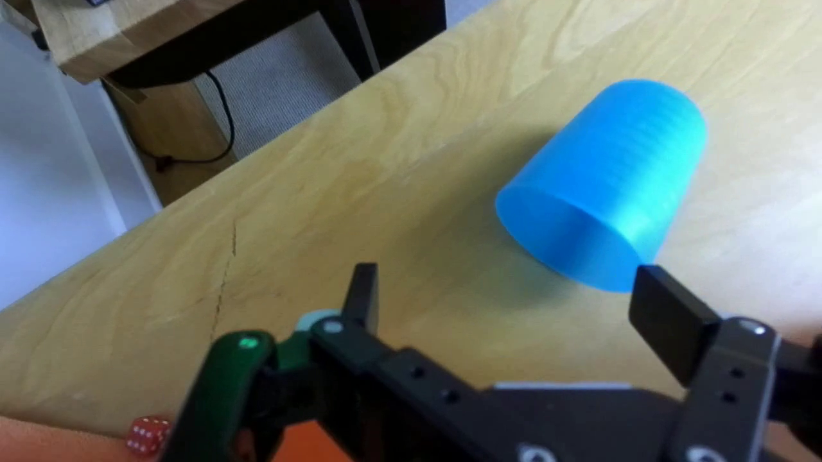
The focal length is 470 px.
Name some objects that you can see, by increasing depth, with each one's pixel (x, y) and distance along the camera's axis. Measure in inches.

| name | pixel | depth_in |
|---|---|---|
| blue plastic cup | [599, 201] | 7.3 |
| red die | [146, 436] | 9.6 |
| black cable | [162, 163] | 47.3 |

